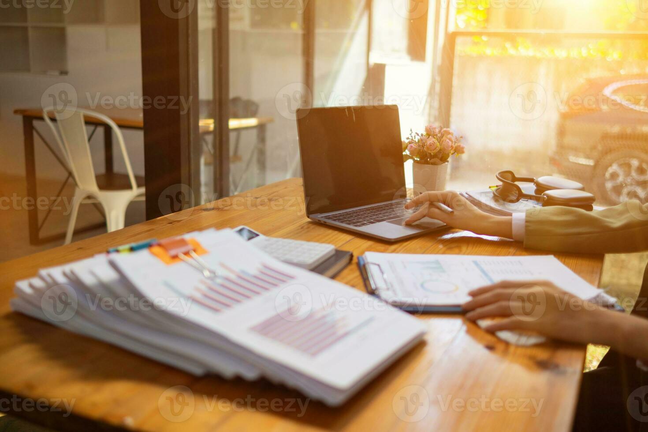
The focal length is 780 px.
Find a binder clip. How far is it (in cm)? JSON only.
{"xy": [184, 255], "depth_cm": 107.8}
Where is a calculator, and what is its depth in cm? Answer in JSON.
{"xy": [288, 248], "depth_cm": 128.7}
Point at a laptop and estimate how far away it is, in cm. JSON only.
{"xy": [356, 171], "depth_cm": 171.7}
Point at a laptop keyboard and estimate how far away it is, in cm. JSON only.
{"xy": [371, 214], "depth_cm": 165.0}
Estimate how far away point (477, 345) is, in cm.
106.1
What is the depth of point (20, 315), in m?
1.092
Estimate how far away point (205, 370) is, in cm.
97.0
